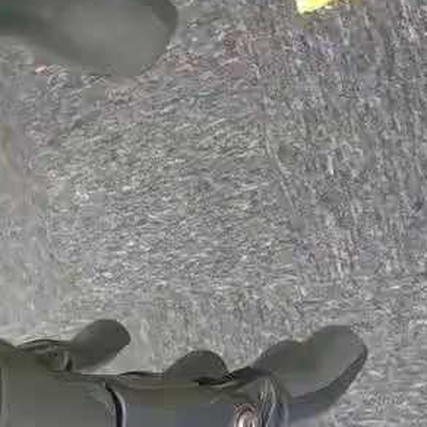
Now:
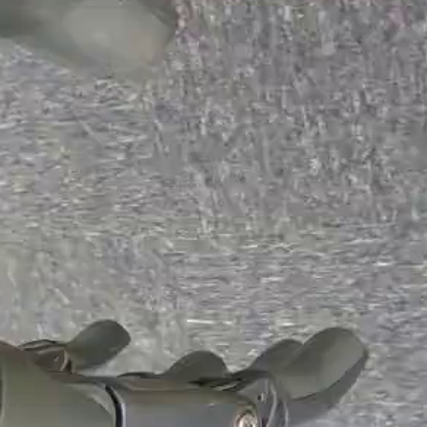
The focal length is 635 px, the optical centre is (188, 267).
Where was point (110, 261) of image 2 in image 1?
[241, 314]
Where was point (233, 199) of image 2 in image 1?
[368, 238]
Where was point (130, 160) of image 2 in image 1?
[256, 207]
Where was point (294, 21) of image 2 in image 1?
[421, 40]
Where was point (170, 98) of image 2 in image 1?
[292, 140]
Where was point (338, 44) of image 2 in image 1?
out of view
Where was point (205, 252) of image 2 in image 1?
[342, 297]
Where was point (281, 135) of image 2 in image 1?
[417, 164]
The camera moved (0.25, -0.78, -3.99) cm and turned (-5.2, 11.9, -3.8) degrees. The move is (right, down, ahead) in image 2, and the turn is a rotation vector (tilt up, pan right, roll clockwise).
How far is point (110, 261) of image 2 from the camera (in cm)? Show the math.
Match in image 1: (241, 314)
Lens distortion: small
Without the rotation = (241, 314) rotated by (5.2, -11.9, 3.8) degrees = (107, 255)
Disparity in y = 255 − 261 = -6 px, too small to triangulate
Estimated depth ≈ 96.3 cm
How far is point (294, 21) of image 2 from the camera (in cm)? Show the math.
Match in image 1: (421, 40)
Lens distortion: small
Without the rotation = (421, 40) rotated by (5.2, -11.9, 3.8) degrees = (301, -1)
Disparity in y = -1 − 21 = -22 px
Pixels from centre = -1 − 267 = -268 px
Depth = (focal length × move down − pixels from centre × move ahead) ÷ disparity = (635 × (-0.78) − (-268) × (-3.99)) ÷ (-22) = (-495.3 − 1069.32) ÷ (-22) = -1564.62 ÷ (-22) = 71.1 cm
